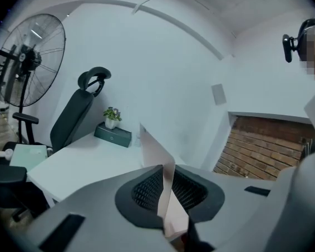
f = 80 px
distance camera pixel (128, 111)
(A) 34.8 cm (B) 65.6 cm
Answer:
B
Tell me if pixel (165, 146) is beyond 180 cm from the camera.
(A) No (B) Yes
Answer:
A
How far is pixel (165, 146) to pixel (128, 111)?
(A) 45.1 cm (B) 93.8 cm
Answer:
A
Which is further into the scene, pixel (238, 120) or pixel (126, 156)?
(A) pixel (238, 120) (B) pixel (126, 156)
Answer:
A
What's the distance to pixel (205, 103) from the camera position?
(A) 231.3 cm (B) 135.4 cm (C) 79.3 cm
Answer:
C
